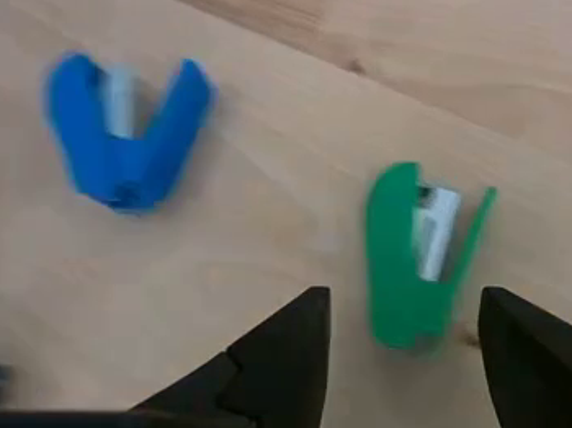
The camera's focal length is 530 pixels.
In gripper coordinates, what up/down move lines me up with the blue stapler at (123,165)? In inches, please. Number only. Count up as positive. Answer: 1.0
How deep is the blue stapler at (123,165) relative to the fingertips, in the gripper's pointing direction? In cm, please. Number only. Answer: 2.2
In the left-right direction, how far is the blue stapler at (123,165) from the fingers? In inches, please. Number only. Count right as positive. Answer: -2.5
